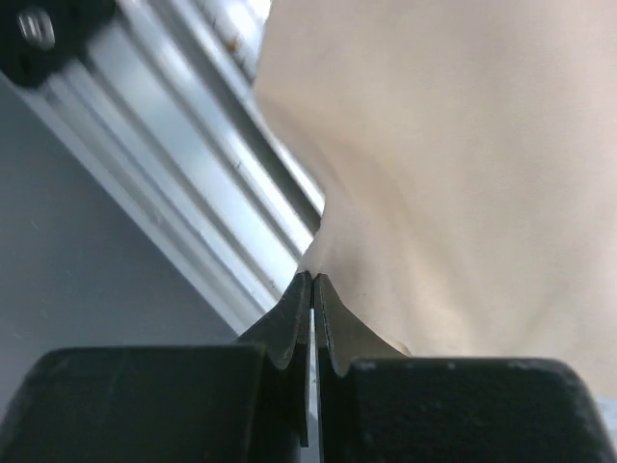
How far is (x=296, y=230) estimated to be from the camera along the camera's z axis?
0.213 meters

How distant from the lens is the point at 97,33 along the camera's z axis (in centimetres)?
17.6

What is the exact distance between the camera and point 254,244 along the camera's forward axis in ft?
0.727

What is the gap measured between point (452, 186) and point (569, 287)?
0.291 feet

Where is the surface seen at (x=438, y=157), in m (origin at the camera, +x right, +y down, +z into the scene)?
(0.060, -0.039, 0.185)

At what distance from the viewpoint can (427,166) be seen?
188mm

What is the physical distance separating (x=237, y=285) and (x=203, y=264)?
0.080 ft

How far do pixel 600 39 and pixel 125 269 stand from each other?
0.274 m

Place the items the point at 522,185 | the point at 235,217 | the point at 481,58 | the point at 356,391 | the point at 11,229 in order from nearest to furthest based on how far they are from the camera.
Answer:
the point at 356,391, the point at 481,58, the point at 522,185, the point at 235,217, the point at 11,229

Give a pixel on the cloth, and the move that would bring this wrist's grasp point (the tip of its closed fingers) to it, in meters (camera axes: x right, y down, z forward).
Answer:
(454,174), offset (0.070, -0.049, 0.039)

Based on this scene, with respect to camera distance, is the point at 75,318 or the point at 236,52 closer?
the point at 236,52

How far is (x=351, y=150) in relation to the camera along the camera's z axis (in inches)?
7.29

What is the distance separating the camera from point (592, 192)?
18.1 centimetres

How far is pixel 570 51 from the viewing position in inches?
6.14

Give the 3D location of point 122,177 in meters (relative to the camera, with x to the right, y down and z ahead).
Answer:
(-0.108, -0.034, 0.210)

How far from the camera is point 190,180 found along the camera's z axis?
20.7cm

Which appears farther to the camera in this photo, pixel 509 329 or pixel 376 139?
pixel 509 329

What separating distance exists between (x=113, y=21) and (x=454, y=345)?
24.8 cm
